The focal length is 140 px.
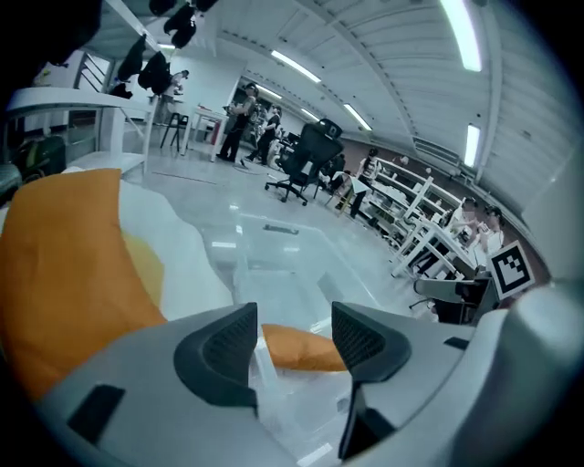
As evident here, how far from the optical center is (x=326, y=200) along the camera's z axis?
3153mm

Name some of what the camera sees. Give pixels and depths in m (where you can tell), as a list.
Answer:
- clear storage bin (244, 273)
- orange pillow (300, 347): 0.321 m

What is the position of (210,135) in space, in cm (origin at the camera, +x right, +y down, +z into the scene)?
(-245.7, -298.6, 316.4)

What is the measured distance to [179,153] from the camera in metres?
1.630

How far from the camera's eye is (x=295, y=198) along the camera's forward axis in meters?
2.112

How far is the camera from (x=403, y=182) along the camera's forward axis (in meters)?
3.140

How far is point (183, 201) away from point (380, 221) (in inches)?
160.40

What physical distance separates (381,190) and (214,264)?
14.150 feet

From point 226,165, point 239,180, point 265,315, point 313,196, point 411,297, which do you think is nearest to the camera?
point 265,315

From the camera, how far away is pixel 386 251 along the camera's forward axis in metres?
2.163

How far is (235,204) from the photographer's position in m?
1.143

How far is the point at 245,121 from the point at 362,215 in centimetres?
388.0

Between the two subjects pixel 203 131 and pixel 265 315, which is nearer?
pixel 265 315

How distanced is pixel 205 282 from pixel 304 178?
1578mm

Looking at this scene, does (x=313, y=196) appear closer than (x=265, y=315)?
No

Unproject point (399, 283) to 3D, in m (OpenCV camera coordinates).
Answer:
(1.267, 0.563, 1.381)

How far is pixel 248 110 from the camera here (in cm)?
186.6

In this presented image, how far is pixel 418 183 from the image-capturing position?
268.9 centimetres
